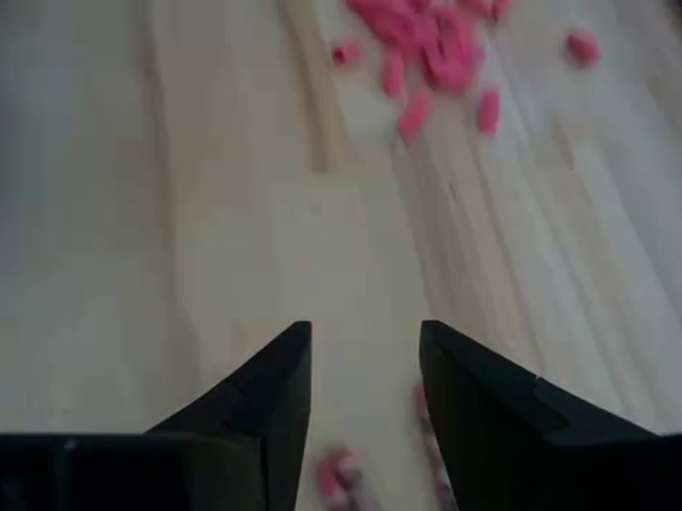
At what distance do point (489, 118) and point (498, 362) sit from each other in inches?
8.57

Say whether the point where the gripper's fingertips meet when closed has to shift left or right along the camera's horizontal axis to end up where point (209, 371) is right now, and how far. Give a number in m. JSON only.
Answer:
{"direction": "left", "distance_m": 0.061}

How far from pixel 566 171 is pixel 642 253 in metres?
0.063

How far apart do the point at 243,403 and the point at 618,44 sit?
1.228 ft

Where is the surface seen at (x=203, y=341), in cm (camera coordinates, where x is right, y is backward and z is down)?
(-5.8, -19.3, 3.6)

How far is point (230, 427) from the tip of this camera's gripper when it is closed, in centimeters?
5.5

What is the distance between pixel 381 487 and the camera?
0.624 feet

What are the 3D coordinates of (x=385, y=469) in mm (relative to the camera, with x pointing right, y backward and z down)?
(19, -193, 90)

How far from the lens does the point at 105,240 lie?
197mm

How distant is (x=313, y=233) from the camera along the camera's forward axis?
8.73 inches

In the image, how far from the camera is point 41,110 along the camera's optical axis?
8.26 inches

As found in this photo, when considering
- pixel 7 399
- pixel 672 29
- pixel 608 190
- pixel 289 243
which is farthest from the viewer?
pixel 672 29

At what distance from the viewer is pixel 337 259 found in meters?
0.220

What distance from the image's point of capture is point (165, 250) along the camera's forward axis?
7.95 inches

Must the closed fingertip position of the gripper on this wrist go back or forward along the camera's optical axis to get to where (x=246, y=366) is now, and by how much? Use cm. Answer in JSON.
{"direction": "back", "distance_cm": 3.1}

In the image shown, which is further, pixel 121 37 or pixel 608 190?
pixel 608 190

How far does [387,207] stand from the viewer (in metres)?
0.237

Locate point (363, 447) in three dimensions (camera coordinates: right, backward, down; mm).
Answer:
(9, -194, 81)

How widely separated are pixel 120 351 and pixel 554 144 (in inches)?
10.24

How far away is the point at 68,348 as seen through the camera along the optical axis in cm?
17.9

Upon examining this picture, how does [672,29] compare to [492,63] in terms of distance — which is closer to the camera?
[492,63]

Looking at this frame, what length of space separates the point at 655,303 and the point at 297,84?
230 millimetres

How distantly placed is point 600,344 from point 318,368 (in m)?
0.148

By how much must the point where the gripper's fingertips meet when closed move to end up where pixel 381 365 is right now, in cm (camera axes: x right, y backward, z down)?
(1.1, -9.8, 3.0)

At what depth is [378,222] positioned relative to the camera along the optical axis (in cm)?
23.2

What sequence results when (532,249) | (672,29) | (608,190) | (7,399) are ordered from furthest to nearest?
(672,29), (608,190), (532,249), (7,399)

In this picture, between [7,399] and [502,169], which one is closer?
[7,399]
